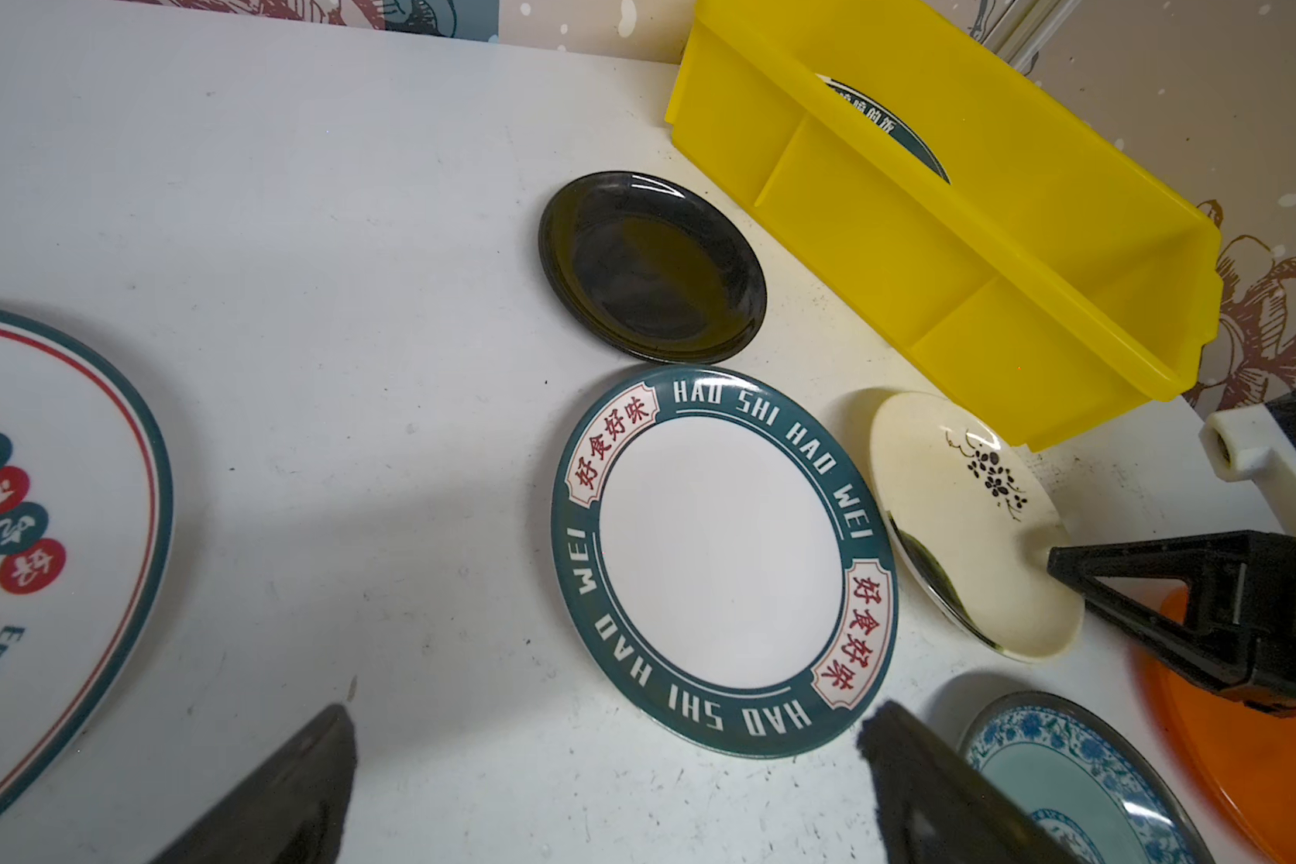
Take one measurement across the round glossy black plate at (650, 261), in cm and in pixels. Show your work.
Actual span ≈ 14.7 cm
Edges: (550, 200), (753, 336)
Apparent span = √((753 - 550)² + (336 - 200)²) = 244 px
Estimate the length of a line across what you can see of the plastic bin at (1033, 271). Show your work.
Actual span ≈ 35.6 cm
Edges: (696, 12), (1184, 389)
Apparent span = √((1184 - 696)² + (389 - 12)²) = 617 px
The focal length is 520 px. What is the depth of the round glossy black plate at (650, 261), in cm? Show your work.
Depth = focal length · actual span / apparent span = 520 · 14.7 / 244 = 31.3 cm
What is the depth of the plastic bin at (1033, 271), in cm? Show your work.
Depth = focal length · actual span / apparent span = 520 · 35.6 / 617 = 30.0 cm
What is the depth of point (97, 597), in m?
0.18
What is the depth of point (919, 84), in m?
0.47
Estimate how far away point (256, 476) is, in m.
0.22
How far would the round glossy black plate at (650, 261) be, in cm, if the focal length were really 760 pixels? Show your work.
Depth = focal length · actual span / apparent span = 760 · 14.7 / 244 = 45.8 cm
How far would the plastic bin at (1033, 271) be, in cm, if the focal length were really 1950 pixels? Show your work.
Depth = focal length · actual span / apparent span = 1950 · 35.6 / 617 = 112.5 cm
